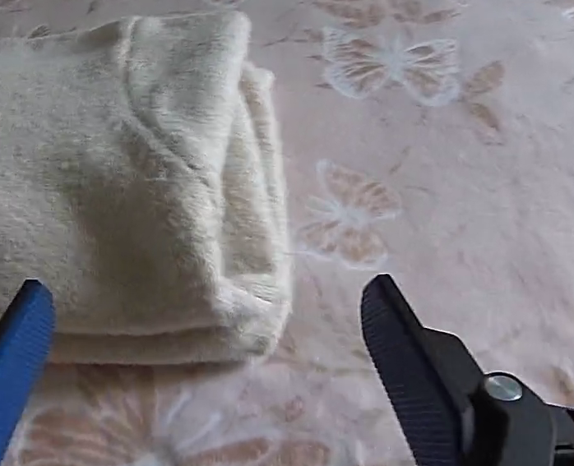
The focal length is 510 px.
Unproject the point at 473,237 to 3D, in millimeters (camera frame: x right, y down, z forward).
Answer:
(110, 5, 286)

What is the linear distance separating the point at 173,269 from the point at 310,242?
91 mm

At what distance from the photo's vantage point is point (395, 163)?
0.319m

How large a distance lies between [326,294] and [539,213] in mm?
159

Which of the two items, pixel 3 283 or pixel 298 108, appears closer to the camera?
pixel 3 283

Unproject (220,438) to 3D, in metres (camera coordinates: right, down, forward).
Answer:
(-0.029, 0.101, 0.232)

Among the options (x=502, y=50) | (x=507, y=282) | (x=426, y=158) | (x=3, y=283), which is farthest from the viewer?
(x=502, y=50)

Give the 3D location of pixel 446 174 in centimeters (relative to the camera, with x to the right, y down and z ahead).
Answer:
(10.2, -3.5, 31.4)

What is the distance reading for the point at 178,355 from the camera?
0.817 ft

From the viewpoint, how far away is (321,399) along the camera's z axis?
0.241m

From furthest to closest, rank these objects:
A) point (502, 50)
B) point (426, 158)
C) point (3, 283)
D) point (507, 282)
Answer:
point (502, 50), point (426, 158), point (507, 282), point (3, 283)

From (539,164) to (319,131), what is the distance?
16.2 centimetres

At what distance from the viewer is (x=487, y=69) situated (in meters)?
0.390

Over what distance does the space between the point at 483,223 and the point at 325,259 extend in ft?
0.333

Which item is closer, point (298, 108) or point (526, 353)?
point (526, 353)

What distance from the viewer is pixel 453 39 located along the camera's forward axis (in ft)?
1.354

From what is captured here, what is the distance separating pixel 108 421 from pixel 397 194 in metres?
0.208

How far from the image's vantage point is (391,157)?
32.2 centimetres

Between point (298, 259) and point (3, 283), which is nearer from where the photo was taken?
point (3, 283)

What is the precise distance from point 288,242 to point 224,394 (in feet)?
0.294

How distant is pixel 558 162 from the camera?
1.087 ft

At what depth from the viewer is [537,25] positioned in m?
0.424

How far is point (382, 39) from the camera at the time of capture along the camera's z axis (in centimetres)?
41.4
